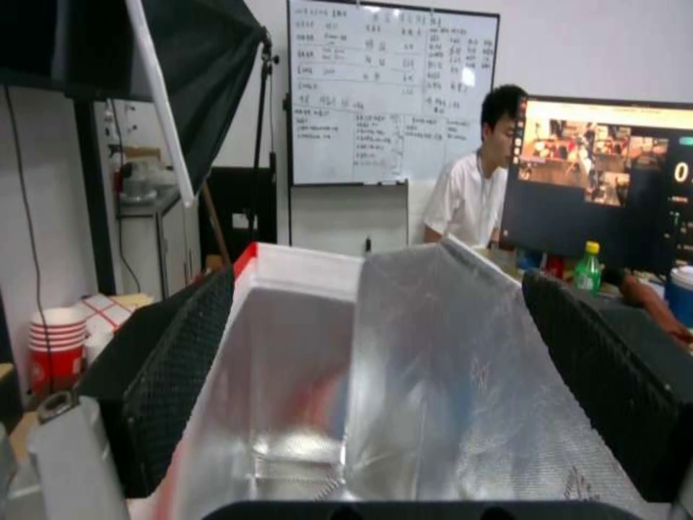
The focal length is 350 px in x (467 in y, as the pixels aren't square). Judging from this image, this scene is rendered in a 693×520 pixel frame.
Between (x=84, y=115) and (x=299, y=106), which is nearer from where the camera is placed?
(x=84, y=115)

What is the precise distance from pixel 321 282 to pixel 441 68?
260.9 cm

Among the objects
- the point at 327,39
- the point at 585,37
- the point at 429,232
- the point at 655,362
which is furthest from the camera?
the point at 585,37

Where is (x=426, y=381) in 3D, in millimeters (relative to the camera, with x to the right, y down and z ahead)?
(83, 95, 368)

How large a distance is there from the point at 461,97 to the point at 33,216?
2.60 metres

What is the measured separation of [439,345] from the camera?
0.35 meters

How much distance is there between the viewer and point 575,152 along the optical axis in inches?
43.00

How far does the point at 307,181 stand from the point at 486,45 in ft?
5.18

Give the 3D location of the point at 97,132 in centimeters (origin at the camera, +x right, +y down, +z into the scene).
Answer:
(-78.2, -30.1, 108.6)

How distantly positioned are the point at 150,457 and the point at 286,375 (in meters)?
0.29

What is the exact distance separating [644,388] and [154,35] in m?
1.18

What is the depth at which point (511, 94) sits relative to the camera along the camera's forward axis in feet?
5.03

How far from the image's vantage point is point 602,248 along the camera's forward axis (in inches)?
44.27

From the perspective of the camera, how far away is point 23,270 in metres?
0.84

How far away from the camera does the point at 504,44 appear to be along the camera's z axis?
105.99 inches

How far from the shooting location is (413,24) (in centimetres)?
248.5

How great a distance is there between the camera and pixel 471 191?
1772mm

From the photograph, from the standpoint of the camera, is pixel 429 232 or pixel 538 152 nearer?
pixel 538 152

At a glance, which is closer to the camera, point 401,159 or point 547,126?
point 547,126

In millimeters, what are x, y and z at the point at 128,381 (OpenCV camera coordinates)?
(-44, 18, 69)

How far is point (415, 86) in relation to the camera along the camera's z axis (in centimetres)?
256.7

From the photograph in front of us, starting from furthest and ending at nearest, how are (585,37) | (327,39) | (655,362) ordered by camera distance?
(585,37), (327,39), (655,362)

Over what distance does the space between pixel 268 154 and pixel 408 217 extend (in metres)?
1.19
